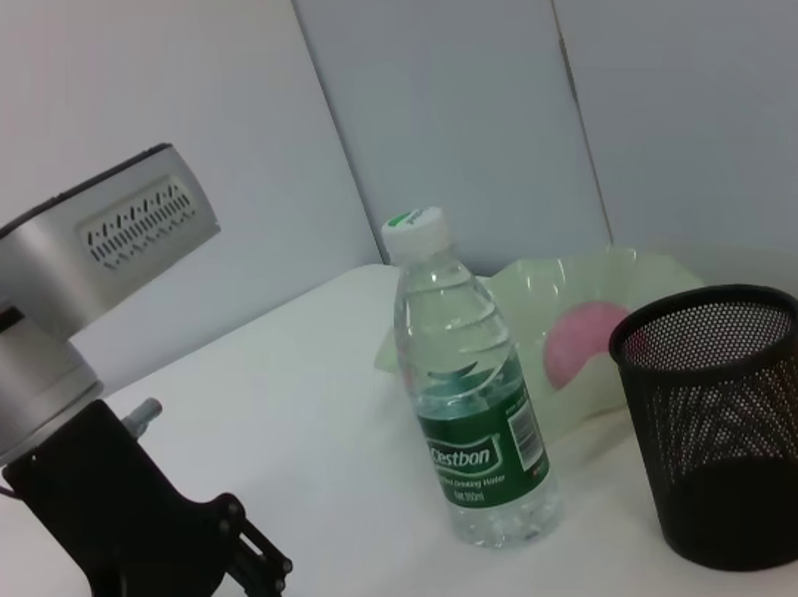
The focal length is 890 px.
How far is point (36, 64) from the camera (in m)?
0.825
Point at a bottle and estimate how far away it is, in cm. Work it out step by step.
Location: (469, 392)
Edge pixels: (408, 214), (521, 542)
Size in pixels = sqrt((521 - 408)^2 + (542 - 214)^2) = 347 px
Physical size: about 17.9 cm
Distance from the camera = focal length * physical size / size in pixels = 890 * 17.9 / 347 = 45.9 cm
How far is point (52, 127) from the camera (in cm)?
84.1
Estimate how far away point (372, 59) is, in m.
0.885
